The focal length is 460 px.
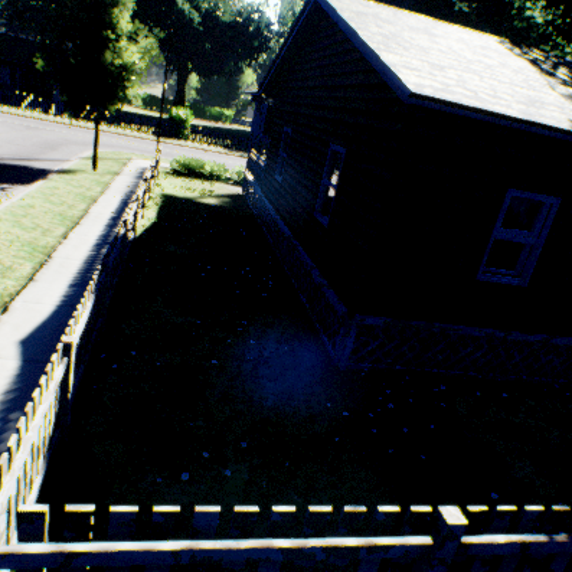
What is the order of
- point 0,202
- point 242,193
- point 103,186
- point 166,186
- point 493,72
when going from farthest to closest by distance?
point 242,193
point 166,186
point 103,186
point 0,202
point 493,72

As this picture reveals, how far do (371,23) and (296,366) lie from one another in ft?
20.5

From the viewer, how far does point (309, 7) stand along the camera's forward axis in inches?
422

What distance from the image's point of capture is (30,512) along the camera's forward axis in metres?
2.61

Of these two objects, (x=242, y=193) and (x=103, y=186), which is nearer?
(x=103, y=186)

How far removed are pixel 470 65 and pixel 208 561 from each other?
7832mm

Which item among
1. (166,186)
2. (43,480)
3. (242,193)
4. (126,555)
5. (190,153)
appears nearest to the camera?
(126,555)

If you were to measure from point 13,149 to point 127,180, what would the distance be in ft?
20.8

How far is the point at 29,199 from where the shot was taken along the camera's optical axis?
43.7ft

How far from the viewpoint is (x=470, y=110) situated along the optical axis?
5.45 meters

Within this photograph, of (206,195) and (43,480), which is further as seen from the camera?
(206,195)

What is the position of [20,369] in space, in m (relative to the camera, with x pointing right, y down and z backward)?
(-3.51, 1.09, -6.14)

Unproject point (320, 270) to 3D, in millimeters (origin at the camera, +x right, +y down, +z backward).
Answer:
(711, -353, -9384)

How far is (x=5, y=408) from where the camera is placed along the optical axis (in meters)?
5.43

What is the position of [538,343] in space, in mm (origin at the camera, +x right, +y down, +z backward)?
(4808, 1067, -8888)

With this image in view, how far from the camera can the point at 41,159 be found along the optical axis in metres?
19.6

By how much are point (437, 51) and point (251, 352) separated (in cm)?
605

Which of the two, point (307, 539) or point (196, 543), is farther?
point (307, 539)

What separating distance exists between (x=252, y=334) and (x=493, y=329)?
14.4 feet

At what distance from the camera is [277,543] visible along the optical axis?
3.04 metres

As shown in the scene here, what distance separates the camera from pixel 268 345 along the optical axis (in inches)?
330

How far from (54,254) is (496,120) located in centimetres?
888

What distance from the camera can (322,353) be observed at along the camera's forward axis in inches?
335
